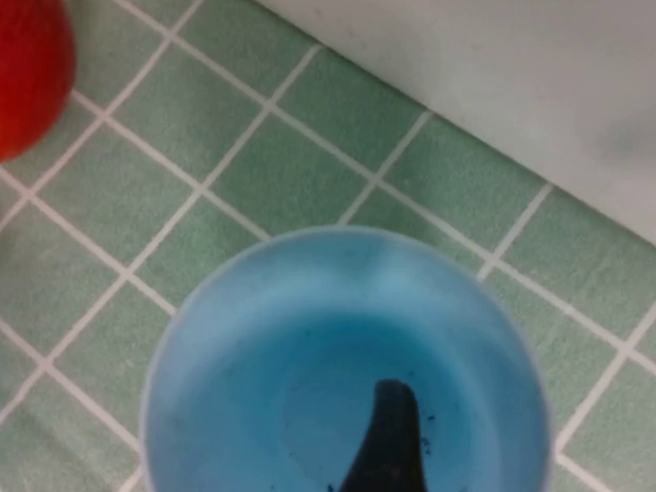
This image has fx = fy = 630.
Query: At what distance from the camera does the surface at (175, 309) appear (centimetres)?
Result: 23.9 cm, roughly.
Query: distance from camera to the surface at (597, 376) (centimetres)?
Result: It's about 22.8 cm away.
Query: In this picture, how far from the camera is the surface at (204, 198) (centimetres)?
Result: About 25.6 cm.
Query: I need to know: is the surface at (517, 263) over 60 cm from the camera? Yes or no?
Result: No
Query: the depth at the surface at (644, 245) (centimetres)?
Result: It's roughly 23.8 cm from the lens.
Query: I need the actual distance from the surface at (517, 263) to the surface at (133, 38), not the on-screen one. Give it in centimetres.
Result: About 18.4 cm, straight-line.
